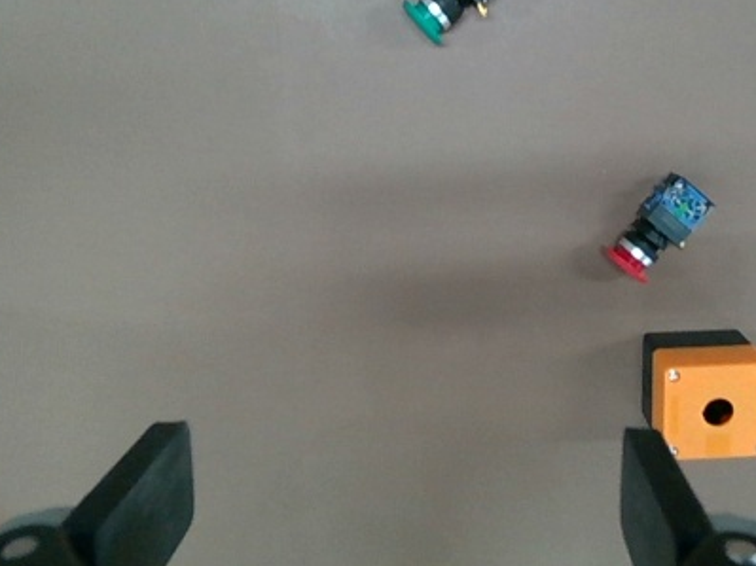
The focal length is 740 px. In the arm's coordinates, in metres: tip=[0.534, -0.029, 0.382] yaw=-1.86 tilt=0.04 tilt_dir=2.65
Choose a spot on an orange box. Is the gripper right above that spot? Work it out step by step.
Orange box: pixel (707, 381)
Spot straight below the gripper: (445, 179)
Offset right in the image ≈ 0.181 m
Offset up in the image ≈ -0.135 m
Image right, in the arm's axes = (cos(yaw), sin(yaw)) = (cos(-1.86), sin(-1.86)) = (-0.285, -0.958)
Image up, in the arm's axes = (-sin(yaw), cos(yaw)) = (0.958, -0.285)
Move = offset right × image right + offset up × image up = 0.181 × (-0.285, -0.958) + (-0.135) × (0.958, -0.285) = (-0.181, -0.135) m
Goal = tip + move = (0.534, -0.029) + (-0.181, -0.135) = (0.353, -0.164) m
Distance to move = √((-0.181)² + (-0.135)²) = 0.226 m
Lined up (within 0.02 m)? 0.226 ≥ 0.02, so no
